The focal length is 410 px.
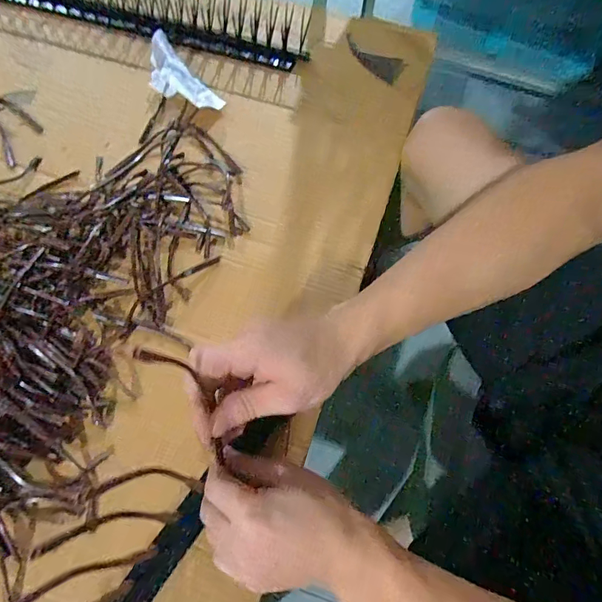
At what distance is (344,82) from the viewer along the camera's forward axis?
0.63m

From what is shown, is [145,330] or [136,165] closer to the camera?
[145,330]

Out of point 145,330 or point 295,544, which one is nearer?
point 295,544

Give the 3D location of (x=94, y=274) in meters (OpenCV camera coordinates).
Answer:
(-0.212, -0.027, 0.424)

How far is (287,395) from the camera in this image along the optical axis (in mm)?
288

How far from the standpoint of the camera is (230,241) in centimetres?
47.7

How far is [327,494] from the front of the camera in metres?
0.30

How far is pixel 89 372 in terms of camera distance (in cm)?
38.9

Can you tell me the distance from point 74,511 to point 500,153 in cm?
56.2

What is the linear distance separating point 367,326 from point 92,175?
1.279ft

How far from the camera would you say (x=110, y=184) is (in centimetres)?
48.9

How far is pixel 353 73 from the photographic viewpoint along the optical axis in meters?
0.64

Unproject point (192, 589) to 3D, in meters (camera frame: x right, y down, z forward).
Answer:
(-0.087, 0.232, 0.331)

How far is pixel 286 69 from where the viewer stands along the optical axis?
61.4 centimetres

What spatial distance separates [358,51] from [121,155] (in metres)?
0.40

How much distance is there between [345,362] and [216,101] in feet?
1.42

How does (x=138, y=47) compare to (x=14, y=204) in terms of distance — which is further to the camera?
(x=138, y=47)

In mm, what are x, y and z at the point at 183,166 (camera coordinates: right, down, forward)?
(-147, -168, 516)

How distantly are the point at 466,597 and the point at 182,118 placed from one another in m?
0.59

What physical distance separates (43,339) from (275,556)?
0.29 metres

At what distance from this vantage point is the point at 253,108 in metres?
0.57

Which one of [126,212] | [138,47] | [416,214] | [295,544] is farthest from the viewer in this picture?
[138,47]

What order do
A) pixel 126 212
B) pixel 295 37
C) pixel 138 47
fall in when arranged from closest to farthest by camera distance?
pixel 126 212, pixel 138 47, pixel 295 37
